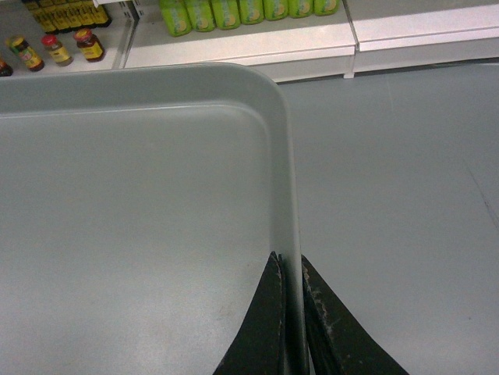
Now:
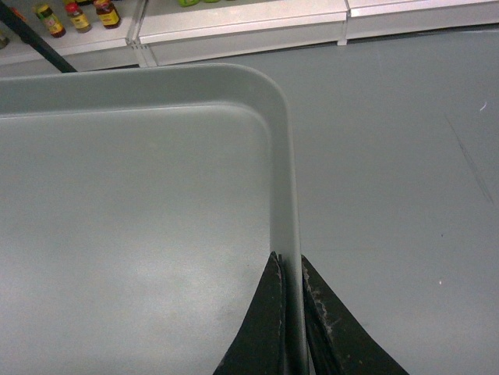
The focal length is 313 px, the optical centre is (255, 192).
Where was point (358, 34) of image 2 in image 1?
[366, 67]
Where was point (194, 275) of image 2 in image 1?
moved
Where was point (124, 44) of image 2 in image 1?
hidden
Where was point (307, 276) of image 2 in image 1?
on the gripper
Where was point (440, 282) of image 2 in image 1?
out of view
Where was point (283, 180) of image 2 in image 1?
moved
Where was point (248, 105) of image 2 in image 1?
moved
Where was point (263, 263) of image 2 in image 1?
moved
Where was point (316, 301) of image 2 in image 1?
on the gripper
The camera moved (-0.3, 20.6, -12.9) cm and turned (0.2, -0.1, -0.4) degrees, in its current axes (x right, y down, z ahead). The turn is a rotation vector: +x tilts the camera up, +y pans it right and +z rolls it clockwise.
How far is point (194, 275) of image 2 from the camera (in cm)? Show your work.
Same point in image 1: it moved, so can't triangulate
Depth by eye ≈ 10.5 cm
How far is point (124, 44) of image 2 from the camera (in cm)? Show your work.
Same point in image 1: hidden, so can't triangulate
Depth by eye ≈ 136.9 cm
